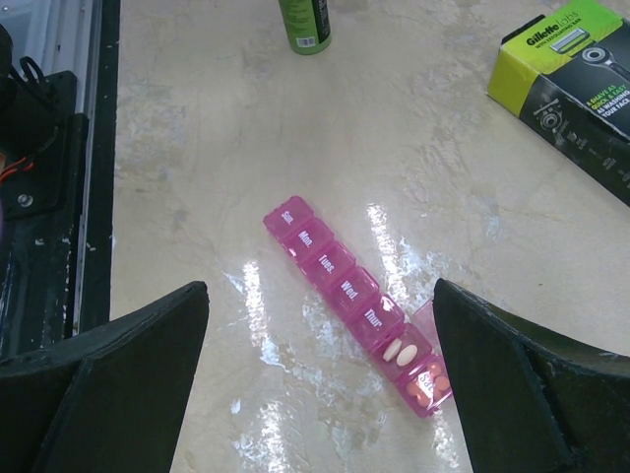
Wider than 3 inches? I mean the pink pill-organiser strip. True or false?
false
Would you say the green pill bottle or the pale pill at (408,354) is farther from the camera?
the green pill bottle
Estimate the actual length of the pink pill-organiser strip.
about 7.7 inches
What distance is there between the green pill bottle at (305,17) and the pink pill-organiser strip at (372,317)?
about 12.3 inches
